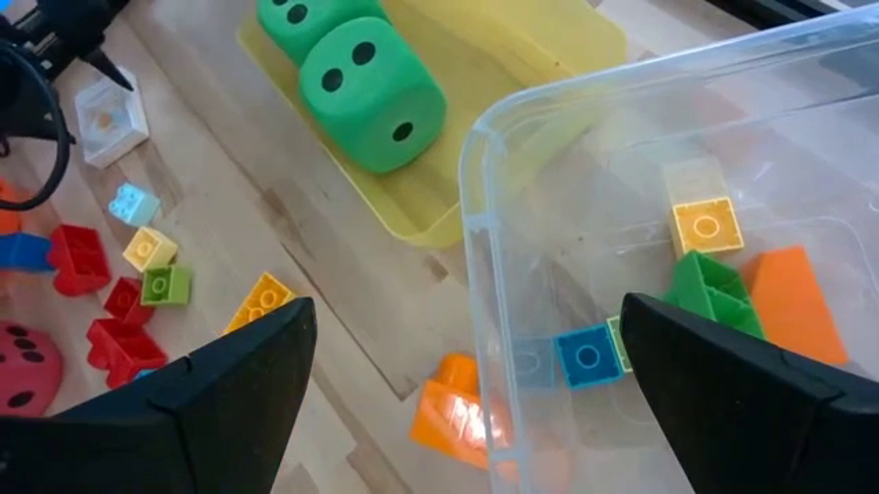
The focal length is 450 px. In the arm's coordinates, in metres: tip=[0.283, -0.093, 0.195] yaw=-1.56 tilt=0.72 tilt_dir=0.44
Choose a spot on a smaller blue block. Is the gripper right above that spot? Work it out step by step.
Smaller blue block: pixel (584, 345)
Where the gripper would land: (521, 339)
Error right in the picture ≈ 0.017 m
Error up in the picture ≈ 0.005 m
Picture right, in the arm's axes = (cos(yaw), sin(yaw)) = (cos(-1.56), sin(-1.56)) = (0.011, -1.000)
Picture up, in the arm's axes = (-sin(yaw), cos(yaw)) = (1.000, 0.011)
Move = error right × picture right + error up × picture up = 0.017 × (0.011, -1.000) + 0.005 × (1.000, 0.011) = (0.005, -0.017) m
Goal = tip + move = (0.283, -0.093) + (0.005, -0.017) = (0.288, -0.110) m
Distance to move = √(0.005² + (-0.017)²) = 0.018 m
Lined up (within 0.02 m)? 0.018 < 0.02, so yes
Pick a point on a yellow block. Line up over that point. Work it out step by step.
Yellow block: pixel (269, 295)
Where the gripper would land: (521, 339)
Error right in the picture ≈ -0.212 m
Error up in the picture ≈ 0.045 m
Picture right, in the arm's axes = (cos(yaw), sin(yaw)) = (cos(-1.56), sin(-1.56)) = (0.011, -1.000)
Picture up, in the arm's axes = (-sin(yaw), cos(yaw)) = (1.000, 0.011)
Move = error right × picture right + error up × picture up = -0.212 × (0.011, -1.000) + 0.045 × (1.000, 0.011) = (0.043, 0.212) m
Goal = tip + move = (0.283, -0.093) + (0.043, 0.212) = (0.326, 0.119) m
Distance to move = √(0.043² + 0.212²) = 0.216 m
Lined up before the move (within 0.02 m)? 0.216 ≥ 0.02, so no
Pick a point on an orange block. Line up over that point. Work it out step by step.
Orange block: pixel (789, 302)
Where the gripper would land: (521, 339)
Error right in the picture ≈ 0.122 m
Error up in the picture ≈ 0.024 m
Picture right, in the arm's axes = (cos(yaw), sin(yaw)) = (cos(-1.56), sin(-1.56)) = (0.011, -1.000)
Picture up, in the arm's axes = (-sin(yaw), cos(yaw)) = (1.000, 0.011)
Move = error right × picture right + error up × picture up = 0.122 × (0.011, -1.000) + 0.024 × (1.000, 0.011) = (0.025, -0.122) m
Goal = tip + move = (0.283, -0.093) + (0.025, -0.122) = (0.308, -0.215) m
Distance to move = √(0.025² + (-0.122)²) = 0.125 m
Lined up before the move (within 0.02 m)? 0.125 ≥ 0.02, so no
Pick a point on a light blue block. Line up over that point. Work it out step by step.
Light blue block: pixel (135, 203)
Where the gripper would land: (521, 339)
Error right in the picture ≈ -0.369 m
Error up in the picture ≈ 0.138 m
Picture right, in the arm's axes = (cos(yaw), sin(yaw)) = (cos(-1.56), sin(-1.56)) = (0.011, -1.000)
Picture up, in the arm's axes = (-sin(yaw), cos(yaw)) = (1.000, 0.011)
Move = error right × picture right + error up × picture up = -0.369 × (0.011, -1.000) + 0.138 × (1.000, 0.011) = (0.134, 0.371) m
Goal = tip + move = (0.283, -0.093) + (0.134, 0.371) = (0.417, 0.278) m
Distance to move = √(0.134² + 0.371²) = 0.394 m
Lined up before the move (within 0.02 m)? 0.394 ≥ 0.02, so no
